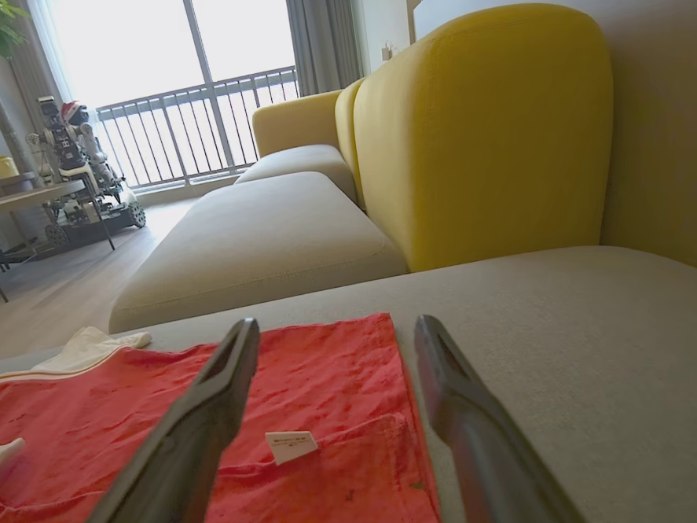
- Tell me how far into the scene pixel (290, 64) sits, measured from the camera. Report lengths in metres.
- Approximately 3.067m.
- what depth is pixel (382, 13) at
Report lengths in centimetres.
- Pixel (382, 13) sits about 192.8cm away.
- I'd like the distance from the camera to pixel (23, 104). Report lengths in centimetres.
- Pixel (23, 104) sits about 269.6cm away.
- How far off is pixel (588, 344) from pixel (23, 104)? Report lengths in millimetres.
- The distance is about 3748mm.
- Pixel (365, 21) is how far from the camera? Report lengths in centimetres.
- Maybe 244.4cm.
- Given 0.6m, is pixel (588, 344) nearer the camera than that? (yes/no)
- Yes
